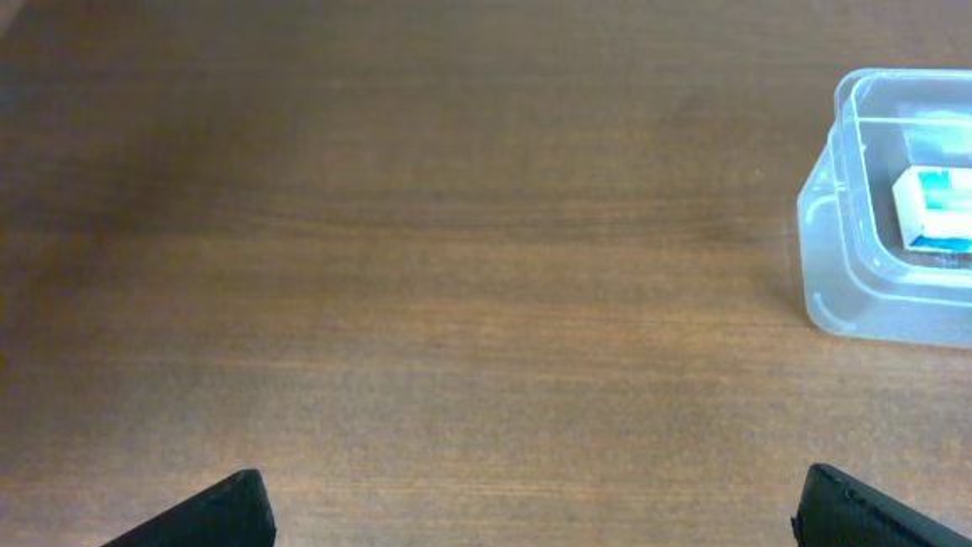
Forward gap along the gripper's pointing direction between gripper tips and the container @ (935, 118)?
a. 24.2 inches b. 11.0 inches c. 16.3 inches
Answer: b
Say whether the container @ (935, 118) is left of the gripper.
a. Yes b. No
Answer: b
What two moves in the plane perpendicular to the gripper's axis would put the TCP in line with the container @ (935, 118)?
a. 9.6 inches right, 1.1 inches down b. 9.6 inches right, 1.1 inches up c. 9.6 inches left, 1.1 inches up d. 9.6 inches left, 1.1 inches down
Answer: b
